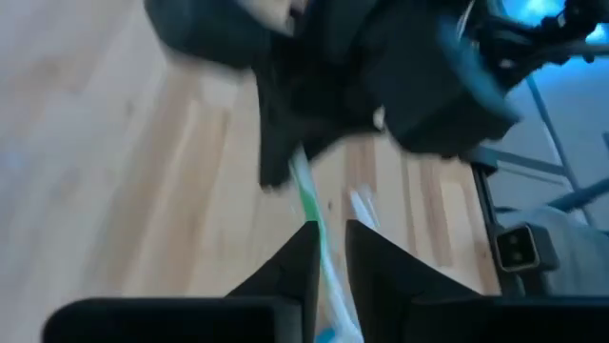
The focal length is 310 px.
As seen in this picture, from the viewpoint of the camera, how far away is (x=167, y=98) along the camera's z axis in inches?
13.30

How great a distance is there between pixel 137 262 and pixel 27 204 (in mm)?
103

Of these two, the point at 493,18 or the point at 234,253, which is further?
the point at 493,18

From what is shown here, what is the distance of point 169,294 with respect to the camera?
0.25 meters

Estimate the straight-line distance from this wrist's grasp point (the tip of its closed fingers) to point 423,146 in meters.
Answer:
0.04

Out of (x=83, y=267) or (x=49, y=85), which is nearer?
(x=83, y=267)

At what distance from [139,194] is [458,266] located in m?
0.33

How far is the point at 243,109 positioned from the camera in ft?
1.17

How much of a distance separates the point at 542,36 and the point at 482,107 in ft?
2.21

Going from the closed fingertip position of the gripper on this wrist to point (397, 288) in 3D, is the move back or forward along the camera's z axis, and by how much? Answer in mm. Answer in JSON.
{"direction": "back", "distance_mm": 47}

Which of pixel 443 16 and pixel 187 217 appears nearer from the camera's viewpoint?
pixel 443 16

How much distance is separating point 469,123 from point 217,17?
0.09m

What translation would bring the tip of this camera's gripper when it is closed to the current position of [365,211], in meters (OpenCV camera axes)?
(0.053, 0.021, 0.217)

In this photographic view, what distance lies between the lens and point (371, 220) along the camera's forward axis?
325 mm

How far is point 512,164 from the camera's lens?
5.486ft

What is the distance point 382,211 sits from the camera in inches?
13.41

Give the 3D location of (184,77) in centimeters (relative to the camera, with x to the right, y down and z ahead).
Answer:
(-14.2, -11.2, 35.7)

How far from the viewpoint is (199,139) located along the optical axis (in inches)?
12.76

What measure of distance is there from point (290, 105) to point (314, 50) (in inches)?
1.01

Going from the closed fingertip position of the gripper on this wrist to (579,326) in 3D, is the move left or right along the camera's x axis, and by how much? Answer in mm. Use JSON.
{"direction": "right", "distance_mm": 22}

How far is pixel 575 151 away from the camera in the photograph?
1.88 m

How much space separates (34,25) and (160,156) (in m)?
0.22

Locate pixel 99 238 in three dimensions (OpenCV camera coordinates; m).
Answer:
(-0.173, 0.054, 0.256)

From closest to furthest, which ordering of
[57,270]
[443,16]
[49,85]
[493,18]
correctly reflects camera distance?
[443,16]
[57,270]
[49,85]
[493,18]

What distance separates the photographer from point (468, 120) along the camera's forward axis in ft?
0.34

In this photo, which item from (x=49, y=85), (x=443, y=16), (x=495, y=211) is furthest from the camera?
(x=495, y=211)

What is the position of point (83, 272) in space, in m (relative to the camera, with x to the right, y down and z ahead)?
(-0.177, 0.077, 0.241)
